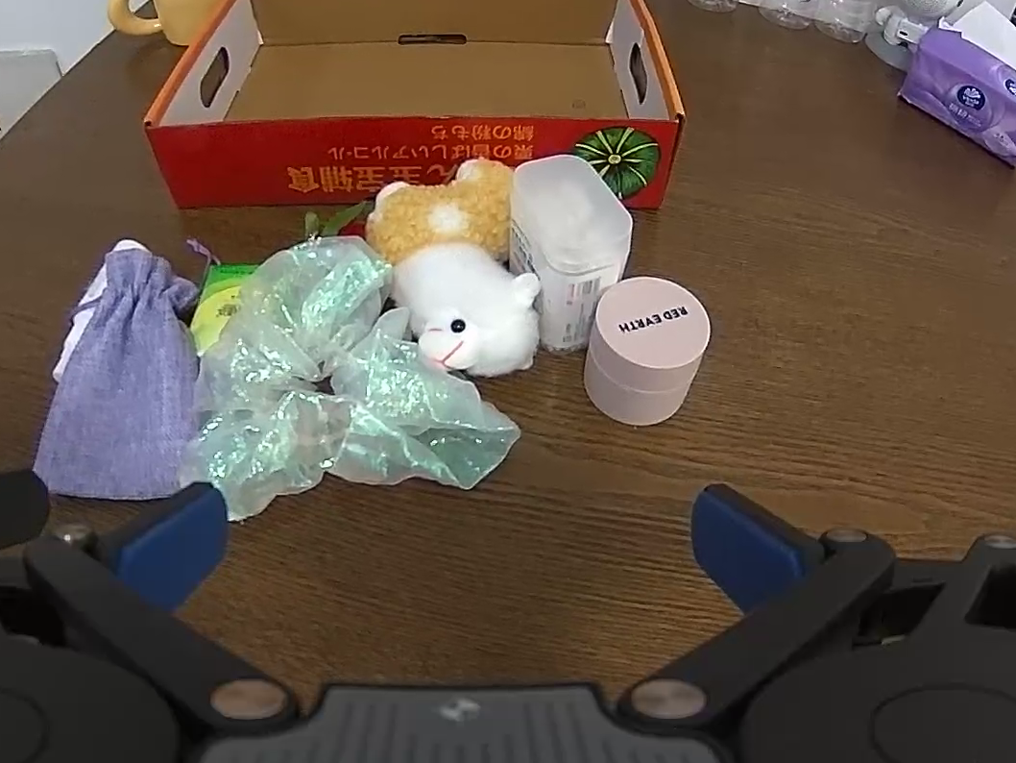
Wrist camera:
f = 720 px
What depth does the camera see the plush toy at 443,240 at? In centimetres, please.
36.1 cm
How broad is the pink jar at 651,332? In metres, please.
0.053 m
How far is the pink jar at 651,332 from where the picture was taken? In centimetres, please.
32.2 cm
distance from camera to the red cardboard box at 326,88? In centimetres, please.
54.8 cm
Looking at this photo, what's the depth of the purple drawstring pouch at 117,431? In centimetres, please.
32.8 cm
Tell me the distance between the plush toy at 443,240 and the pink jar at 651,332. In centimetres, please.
11.4 cm
